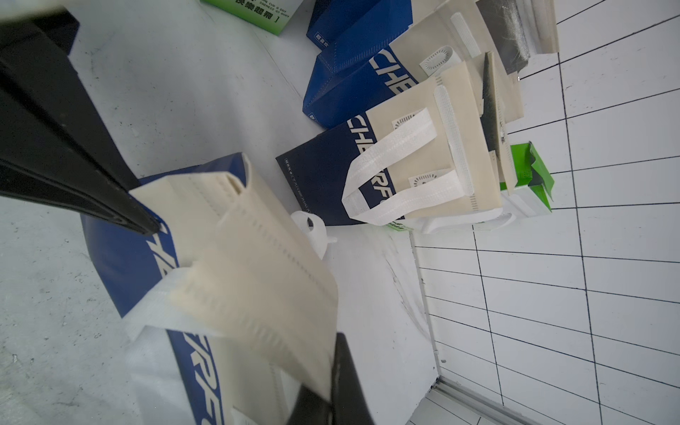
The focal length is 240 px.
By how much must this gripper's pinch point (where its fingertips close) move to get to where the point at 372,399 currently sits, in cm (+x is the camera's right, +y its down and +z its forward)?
(8.5, 30.5, 38.7)

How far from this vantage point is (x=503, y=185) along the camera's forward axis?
22.4 cm

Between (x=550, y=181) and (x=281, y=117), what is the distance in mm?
416

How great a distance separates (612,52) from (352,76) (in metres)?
0.361

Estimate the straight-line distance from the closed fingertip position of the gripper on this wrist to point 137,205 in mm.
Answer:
113

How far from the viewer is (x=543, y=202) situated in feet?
1.058

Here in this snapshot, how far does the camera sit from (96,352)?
0.244 meters

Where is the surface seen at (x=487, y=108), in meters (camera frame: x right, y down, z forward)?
(0.137, -0.084, 0.206)

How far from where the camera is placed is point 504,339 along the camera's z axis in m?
0.525

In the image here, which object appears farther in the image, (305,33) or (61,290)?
(305,33)

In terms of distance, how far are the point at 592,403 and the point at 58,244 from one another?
0.834m

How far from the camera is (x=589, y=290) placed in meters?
0.402

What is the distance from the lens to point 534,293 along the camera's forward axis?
0.463 m

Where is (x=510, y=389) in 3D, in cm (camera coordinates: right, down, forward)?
(41.1, 37.5, 53.8)

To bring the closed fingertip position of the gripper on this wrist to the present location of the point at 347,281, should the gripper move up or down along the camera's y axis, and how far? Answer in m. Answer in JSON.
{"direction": "down", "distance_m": 0.073}

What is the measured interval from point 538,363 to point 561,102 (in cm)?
46.8

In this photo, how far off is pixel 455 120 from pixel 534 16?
0.229m

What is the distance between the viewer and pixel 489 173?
0.200 metres

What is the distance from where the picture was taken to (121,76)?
269 millimetres

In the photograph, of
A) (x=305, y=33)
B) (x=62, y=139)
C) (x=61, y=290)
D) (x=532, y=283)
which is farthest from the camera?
(x=532, y=283)

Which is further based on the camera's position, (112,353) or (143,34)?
(143,34)

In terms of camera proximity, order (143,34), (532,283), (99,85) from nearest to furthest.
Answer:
(99,85), (143,34), (532,283)

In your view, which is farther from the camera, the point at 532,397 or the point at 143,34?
the point at 532,397

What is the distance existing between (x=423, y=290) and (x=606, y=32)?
549mm

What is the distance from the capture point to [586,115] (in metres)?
0.357

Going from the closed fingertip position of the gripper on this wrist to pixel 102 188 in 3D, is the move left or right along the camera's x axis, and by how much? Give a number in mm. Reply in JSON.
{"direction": "left", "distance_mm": 104}

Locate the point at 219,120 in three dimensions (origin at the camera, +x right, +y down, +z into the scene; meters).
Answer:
(-0.155, -0.120, 0.331)
